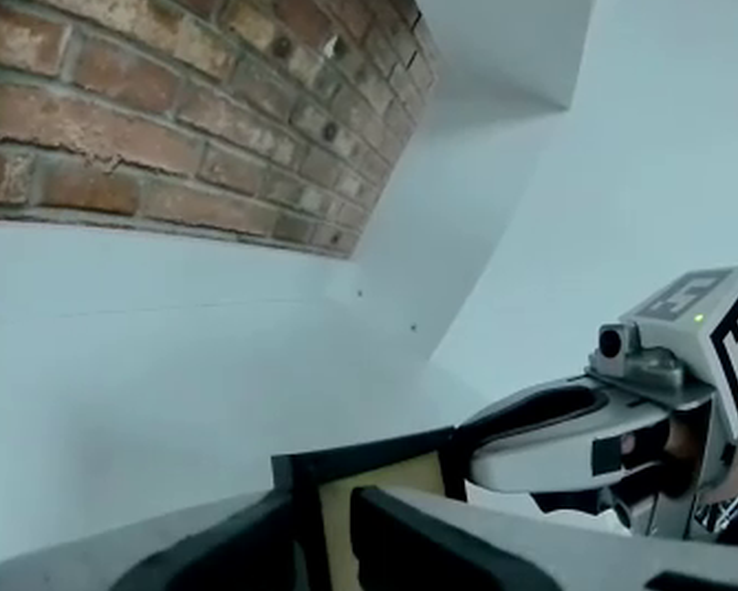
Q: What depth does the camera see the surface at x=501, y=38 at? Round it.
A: approx. 43 cm
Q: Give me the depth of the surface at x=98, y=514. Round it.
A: approx. 12 cm
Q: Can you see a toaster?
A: no
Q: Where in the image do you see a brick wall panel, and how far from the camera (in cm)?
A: x=128, y=51, 24 cm
